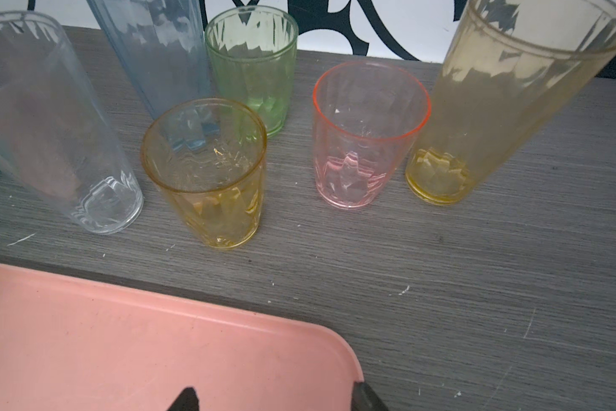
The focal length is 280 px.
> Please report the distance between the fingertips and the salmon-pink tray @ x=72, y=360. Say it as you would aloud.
nineteen centimetres
